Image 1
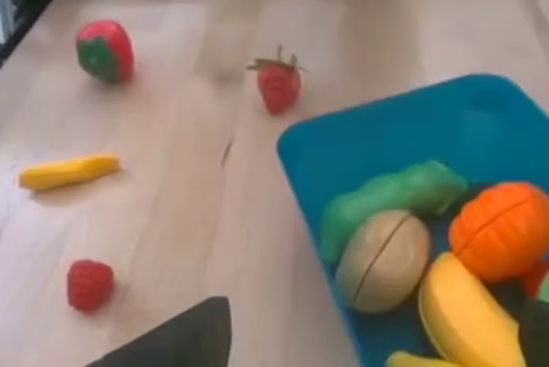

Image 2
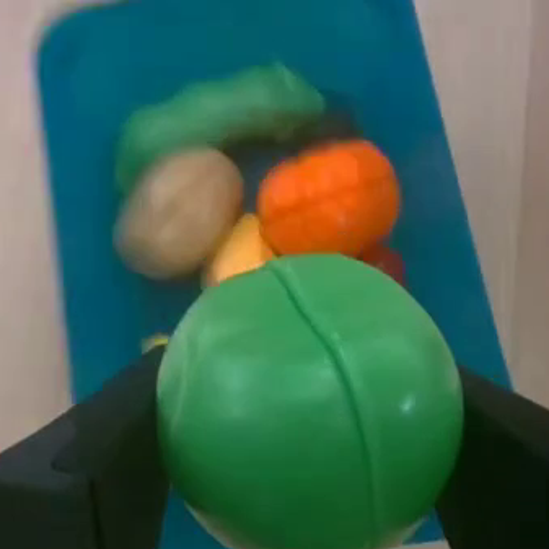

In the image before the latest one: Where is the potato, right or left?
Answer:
right
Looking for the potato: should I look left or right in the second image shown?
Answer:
left
